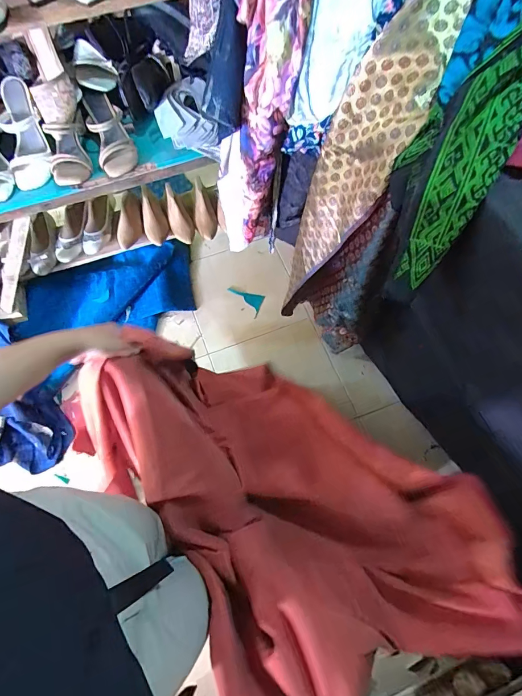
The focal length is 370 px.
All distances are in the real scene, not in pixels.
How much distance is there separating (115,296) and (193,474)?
910mm

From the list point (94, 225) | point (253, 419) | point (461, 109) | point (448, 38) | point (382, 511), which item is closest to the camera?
point (461, 109)

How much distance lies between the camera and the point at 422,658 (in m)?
0.983

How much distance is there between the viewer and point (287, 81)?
59.1cm

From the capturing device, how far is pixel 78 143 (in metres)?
0.838

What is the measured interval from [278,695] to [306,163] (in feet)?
2.904

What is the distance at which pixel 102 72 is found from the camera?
0.853 m

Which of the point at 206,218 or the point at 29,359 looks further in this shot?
the point at 206,218

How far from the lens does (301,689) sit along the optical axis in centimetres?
43.1

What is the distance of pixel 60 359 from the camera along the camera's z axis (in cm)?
47.0

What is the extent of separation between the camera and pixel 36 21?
2.278 feet

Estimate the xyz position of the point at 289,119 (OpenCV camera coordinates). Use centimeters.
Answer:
(4.7, -38.8, 64.4)

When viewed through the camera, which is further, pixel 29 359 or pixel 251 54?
pixel 251 54

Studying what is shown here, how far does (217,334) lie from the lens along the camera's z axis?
4.552ft

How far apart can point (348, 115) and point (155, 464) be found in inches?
25.49

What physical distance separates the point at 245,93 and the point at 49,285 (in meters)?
0.992

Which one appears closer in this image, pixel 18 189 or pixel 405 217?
pixel 405 217

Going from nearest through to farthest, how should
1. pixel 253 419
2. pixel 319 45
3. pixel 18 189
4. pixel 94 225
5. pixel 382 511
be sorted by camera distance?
1. pixel 319 45
2. pixel 382 511
3. pixel 18 189
4. pixel 253 419
5. pixel 94 225

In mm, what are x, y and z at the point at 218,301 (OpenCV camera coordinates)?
(-166, -176, 1418)

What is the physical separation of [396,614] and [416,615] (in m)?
0.038

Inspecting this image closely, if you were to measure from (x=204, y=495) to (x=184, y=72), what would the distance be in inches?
36.93

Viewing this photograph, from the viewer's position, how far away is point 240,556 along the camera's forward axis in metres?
0.665

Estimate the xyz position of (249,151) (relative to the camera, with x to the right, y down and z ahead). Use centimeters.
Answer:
(-2.3, -36.2, 69.7)
